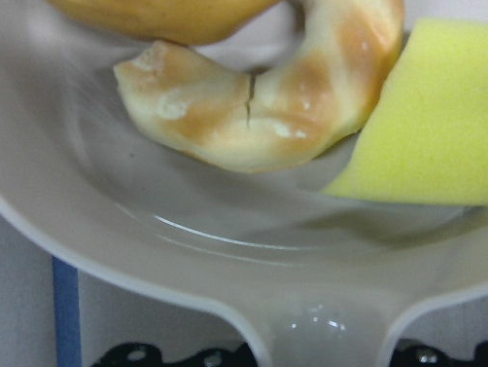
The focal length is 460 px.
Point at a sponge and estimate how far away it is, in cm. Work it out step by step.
Position in the image: (439, 140)
Edge pixels: (421, 202), (430, 19)
Apparent span = √((430 − 421)² + (202 − 19)²) = 183 px
Actual span ≈ 6.0 cm
Depth = focal length × actual span ÷ apparent span = 460 × 6.0 ÷ 183 = 15.1 cm
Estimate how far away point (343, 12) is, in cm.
14.4
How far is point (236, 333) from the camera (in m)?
0.180
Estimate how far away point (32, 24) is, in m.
0.163
